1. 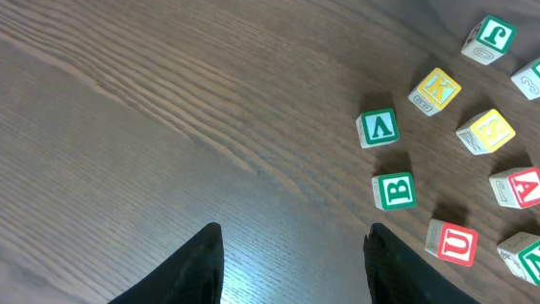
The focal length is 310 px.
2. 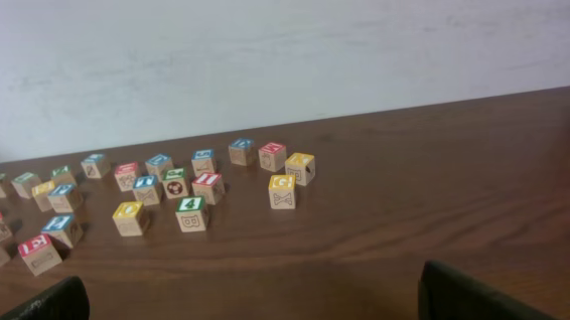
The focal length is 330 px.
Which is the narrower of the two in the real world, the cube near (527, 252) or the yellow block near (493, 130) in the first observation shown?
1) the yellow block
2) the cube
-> 1
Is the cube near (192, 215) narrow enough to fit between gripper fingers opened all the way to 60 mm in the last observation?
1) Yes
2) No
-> 1
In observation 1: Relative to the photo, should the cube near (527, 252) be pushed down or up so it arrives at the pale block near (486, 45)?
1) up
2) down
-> 1
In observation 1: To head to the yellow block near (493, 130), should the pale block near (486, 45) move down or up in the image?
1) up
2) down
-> 2
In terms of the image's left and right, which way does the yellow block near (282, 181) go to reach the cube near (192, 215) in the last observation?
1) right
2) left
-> 2
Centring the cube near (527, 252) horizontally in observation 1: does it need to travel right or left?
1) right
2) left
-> 2
